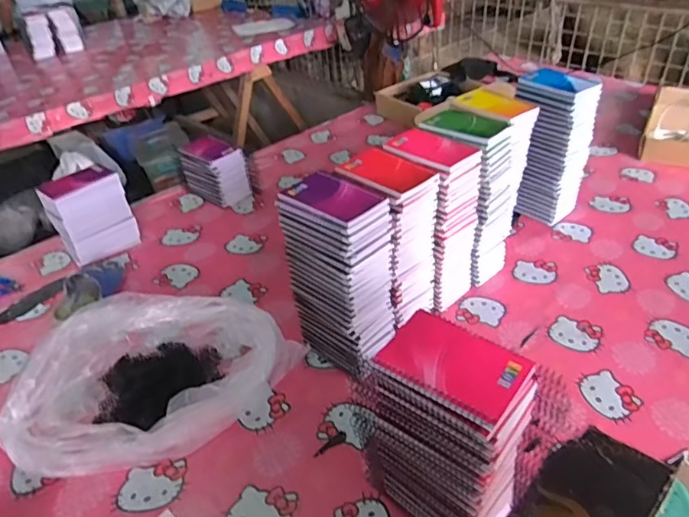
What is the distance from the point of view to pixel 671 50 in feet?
5.515

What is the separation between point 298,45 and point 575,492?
8.579 ft

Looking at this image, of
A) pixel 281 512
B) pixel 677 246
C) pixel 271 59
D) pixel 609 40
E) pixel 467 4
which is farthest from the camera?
pixel 271 59

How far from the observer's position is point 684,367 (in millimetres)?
765

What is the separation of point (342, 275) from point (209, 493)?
0.340 m

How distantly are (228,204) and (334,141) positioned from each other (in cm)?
46.7

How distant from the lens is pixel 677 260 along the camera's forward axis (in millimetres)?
968

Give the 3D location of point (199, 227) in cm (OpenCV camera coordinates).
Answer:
(-33.5, -7.1, 122.1)

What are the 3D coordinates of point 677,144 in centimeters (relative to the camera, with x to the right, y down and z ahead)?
(88.5, -30.3, 130.0)

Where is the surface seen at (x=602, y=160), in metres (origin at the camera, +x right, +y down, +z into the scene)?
(0.685, -0.258, 1.312)

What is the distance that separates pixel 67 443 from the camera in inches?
27.73

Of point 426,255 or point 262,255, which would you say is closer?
point 426,255

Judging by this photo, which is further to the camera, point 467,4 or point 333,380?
point 467,4

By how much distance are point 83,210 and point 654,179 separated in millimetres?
1328

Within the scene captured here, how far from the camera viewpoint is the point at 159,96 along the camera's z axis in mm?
2302

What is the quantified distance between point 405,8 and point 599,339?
1908 mm

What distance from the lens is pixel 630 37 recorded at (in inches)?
71.16

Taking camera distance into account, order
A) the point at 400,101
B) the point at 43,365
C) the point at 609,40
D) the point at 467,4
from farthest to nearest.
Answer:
1. the point at 467,4
2. the point at 609,40
3. the point at 400,101
4. the point at 43,365

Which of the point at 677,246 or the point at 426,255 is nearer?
the point at 426,255

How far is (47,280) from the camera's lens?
1115 mm

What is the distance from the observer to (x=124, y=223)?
116.3 cm

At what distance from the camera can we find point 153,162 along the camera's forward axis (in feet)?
8.455

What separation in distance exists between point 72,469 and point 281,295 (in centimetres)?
43.5
